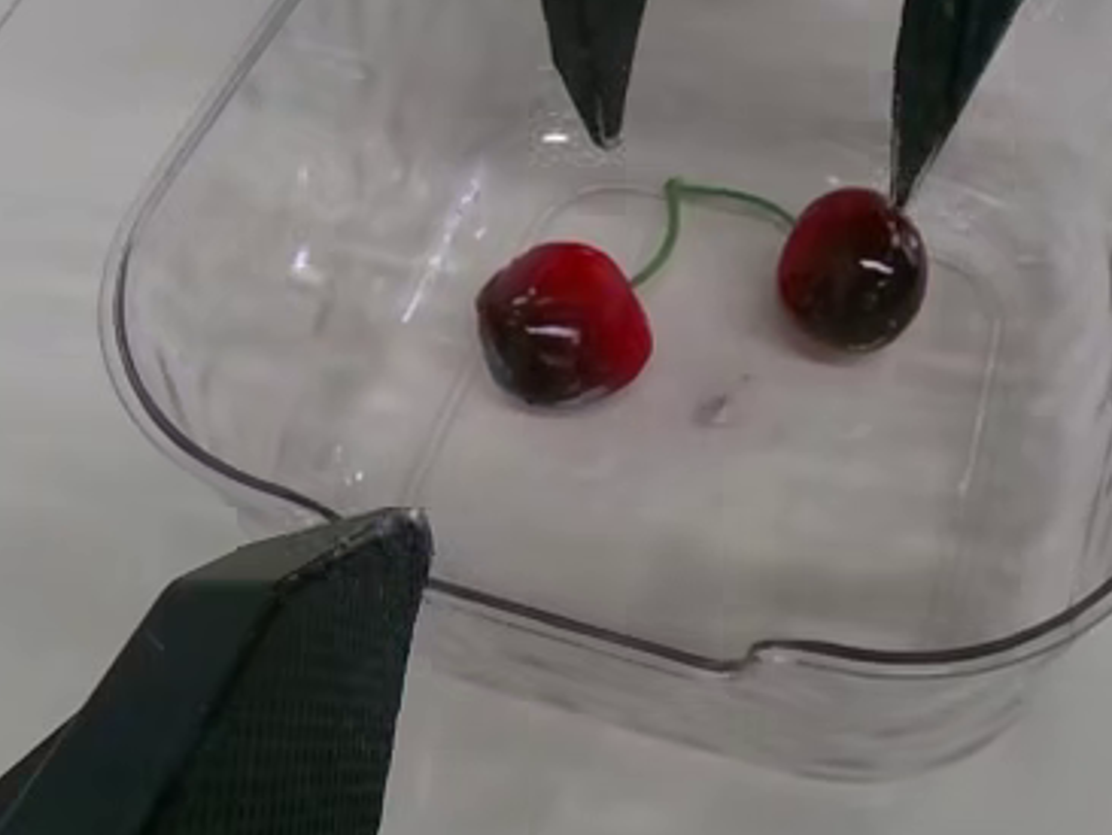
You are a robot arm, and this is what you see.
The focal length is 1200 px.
Find the true width of the cherry near (563, 323). approx. 3.2 cm
